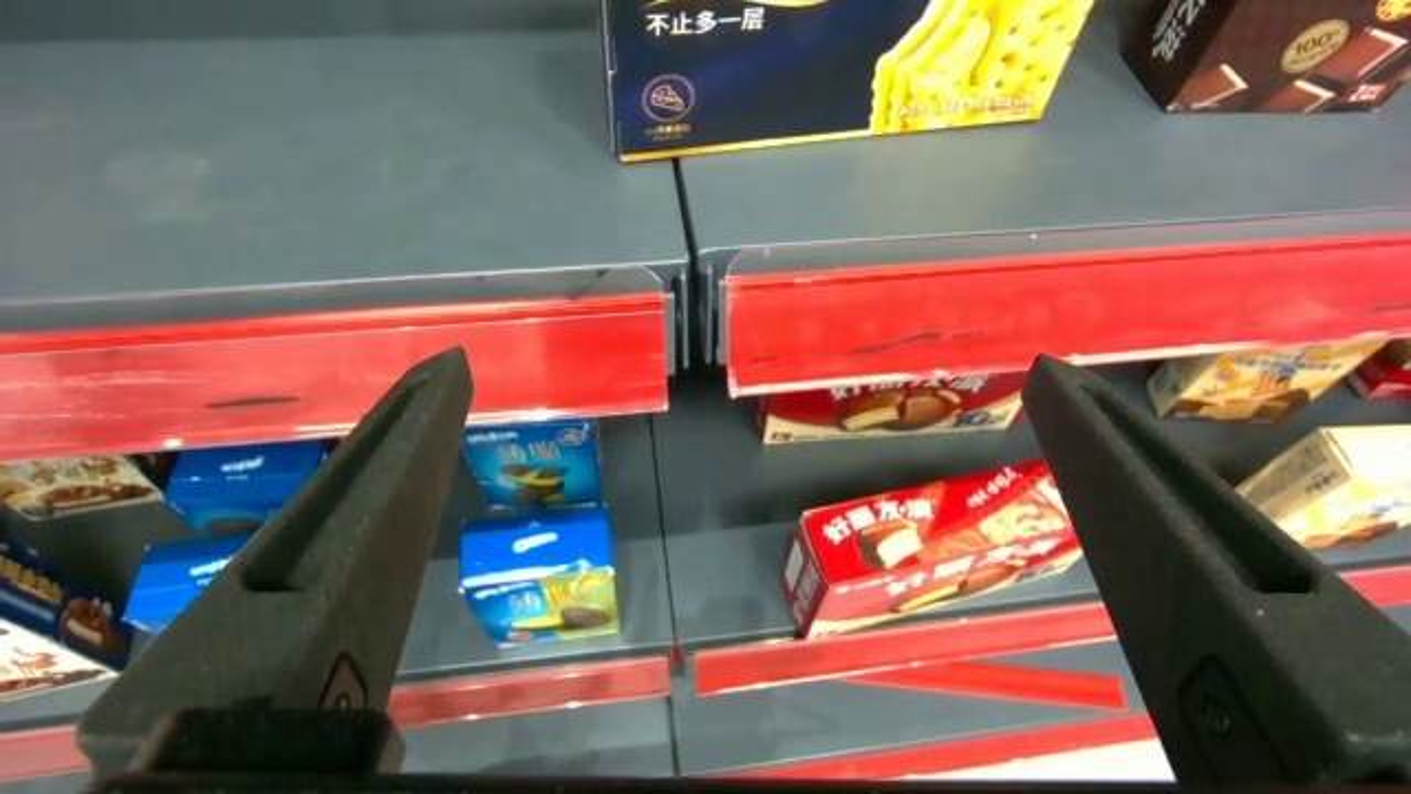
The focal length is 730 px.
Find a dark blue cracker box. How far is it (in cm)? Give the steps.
Pixel: (536, 559)
Opposite edges: (459, 587), (612, 569)
Apparent size = sqrt((612 - 459)^2 + (587 - 569)^2) = 154 px
Actual size: about 9.4 cm
Depth = focal length * actual size / apparent size = 730 * 9.4 / 154 = 44.6 cm
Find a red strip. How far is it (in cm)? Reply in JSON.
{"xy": [1090, 691], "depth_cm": 59.7}
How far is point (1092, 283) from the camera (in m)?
0.23
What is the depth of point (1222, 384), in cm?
63.1
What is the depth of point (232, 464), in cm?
48.0
